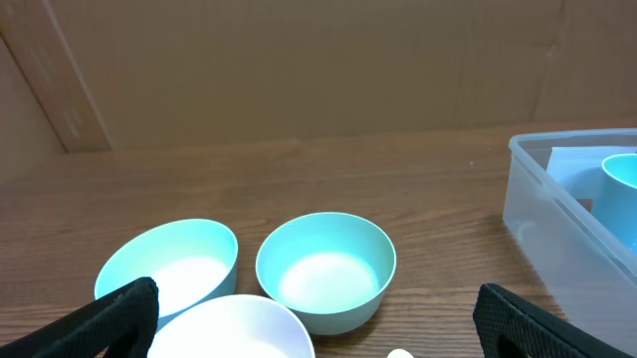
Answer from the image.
The teal cup located at (613, 212) is located 32.1 centimeters from the end effector's fingertips.
Distance from the fingertips to the light-blue cup located at (325, 258): 24.1 centimeters.
